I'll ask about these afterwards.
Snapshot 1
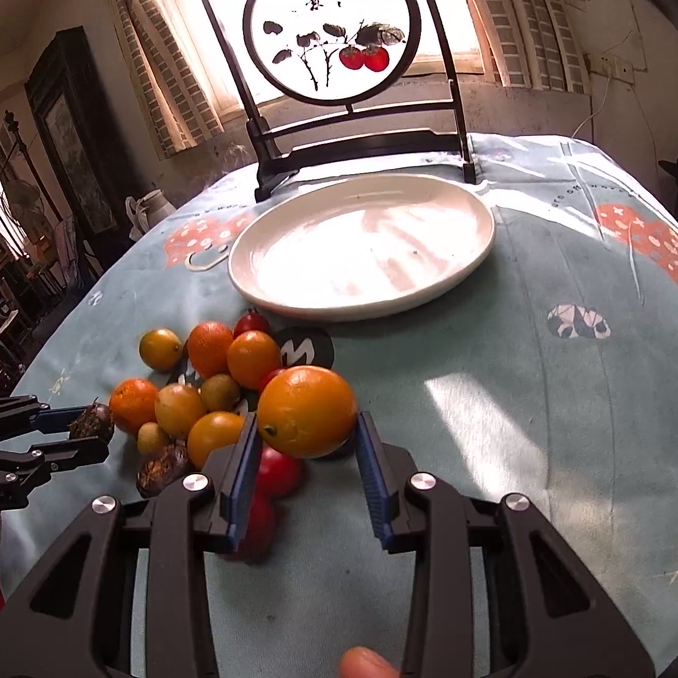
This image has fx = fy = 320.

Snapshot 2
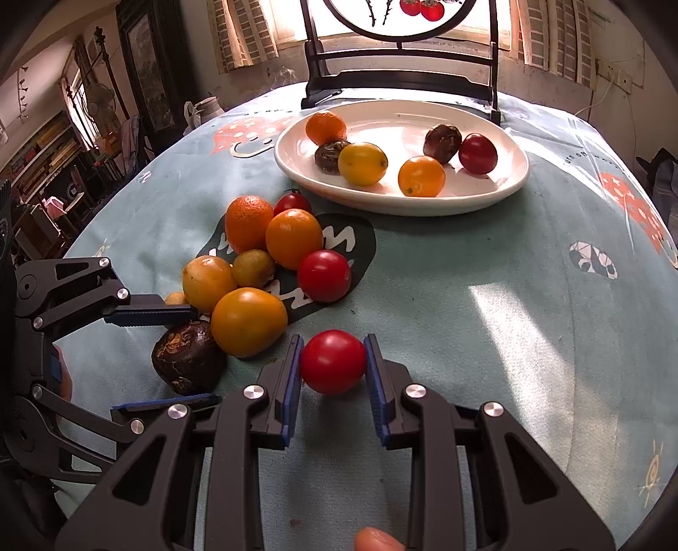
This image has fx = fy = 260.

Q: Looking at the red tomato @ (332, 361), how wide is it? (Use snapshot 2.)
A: 2.8 cm
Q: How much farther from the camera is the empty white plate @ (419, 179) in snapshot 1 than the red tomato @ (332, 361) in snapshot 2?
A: 22.6 cm
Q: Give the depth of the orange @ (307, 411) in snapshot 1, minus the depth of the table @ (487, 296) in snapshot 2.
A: -3.0 cm
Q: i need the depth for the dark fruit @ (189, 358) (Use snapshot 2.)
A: 11.7 cm
